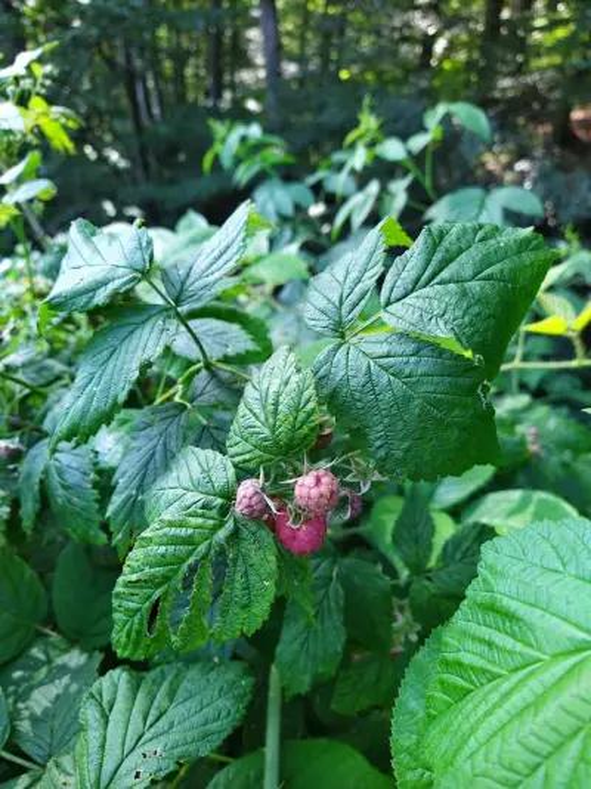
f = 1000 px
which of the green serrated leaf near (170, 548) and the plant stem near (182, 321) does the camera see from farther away plant stem
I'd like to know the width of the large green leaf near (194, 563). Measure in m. 0.046
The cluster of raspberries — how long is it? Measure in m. 0.039
